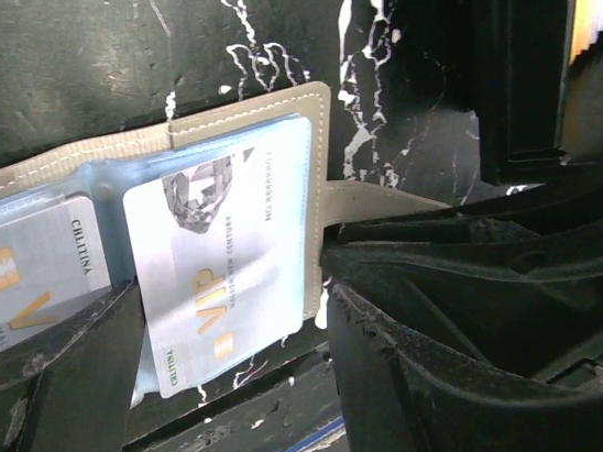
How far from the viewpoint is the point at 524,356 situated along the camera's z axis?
155mm

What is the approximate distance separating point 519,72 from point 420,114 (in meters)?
0.043

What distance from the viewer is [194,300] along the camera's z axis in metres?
0.156

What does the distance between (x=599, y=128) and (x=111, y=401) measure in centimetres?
20.7

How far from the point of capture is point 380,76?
18.3 cm

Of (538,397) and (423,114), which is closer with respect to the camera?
(538,397)

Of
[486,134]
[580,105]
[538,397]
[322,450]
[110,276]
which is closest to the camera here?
[538,397]

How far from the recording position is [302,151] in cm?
16.1

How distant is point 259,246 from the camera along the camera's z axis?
166mm

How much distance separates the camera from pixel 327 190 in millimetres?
189

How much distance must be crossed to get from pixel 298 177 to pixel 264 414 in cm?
14.3

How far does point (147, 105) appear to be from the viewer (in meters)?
0.130

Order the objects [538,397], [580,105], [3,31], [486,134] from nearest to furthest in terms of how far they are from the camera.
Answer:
1. [538,397]
2. [3,31]
3. [486,134]
4. [580,105]

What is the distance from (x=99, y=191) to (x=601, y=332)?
5.41 inches

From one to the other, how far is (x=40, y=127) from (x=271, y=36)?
0.073 meters

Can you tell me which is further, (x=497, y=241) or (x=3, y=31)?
(x=497, y=241)

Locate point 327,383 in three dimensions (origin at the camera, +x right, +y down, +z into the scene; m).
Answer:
(0.014, 0.089, 0.272)

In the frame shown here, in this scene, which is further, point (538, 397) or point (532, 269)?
point (532, 269)

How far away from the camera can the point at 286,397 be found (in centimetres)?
25.2

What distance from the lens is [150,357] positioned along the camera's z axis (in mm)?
155

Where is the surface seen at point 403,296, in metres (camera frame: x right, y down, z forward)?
(0.035, 0.025, 0.175)

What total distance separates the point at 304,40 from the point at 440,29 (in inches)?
2.62

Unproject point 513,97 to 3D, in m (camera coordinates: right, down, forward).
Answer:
(0.074, -0.046, 0.180)
